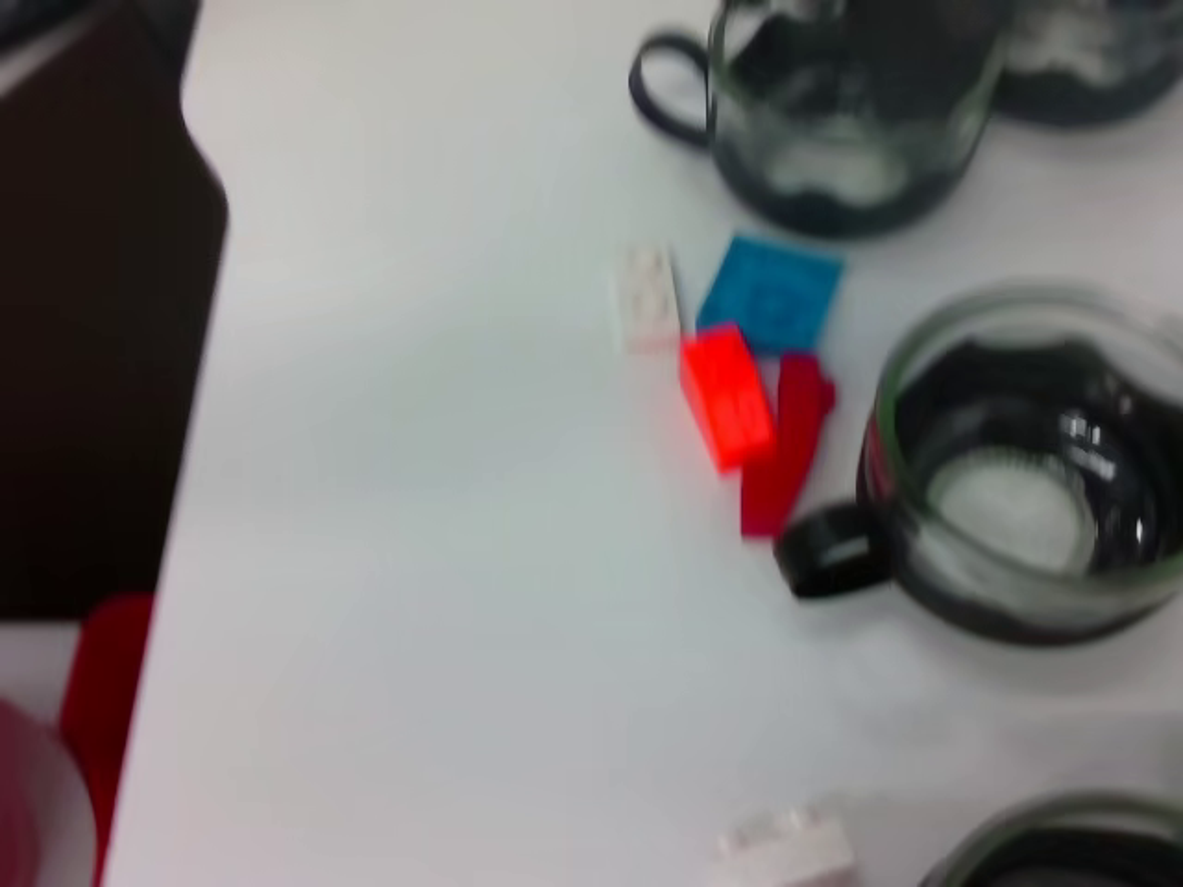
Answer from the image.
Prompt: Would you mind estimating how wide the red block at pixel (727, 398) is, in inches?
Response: 0.7 in

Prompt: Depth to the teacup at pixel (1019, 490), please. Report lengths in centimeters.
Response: 27.4 cm

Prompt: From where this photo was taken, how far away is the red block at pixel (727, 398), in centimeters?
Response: 28.0 cm

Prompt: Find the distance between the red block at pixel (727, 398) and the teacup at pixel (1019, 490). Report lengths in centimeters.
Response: 7.4 cm

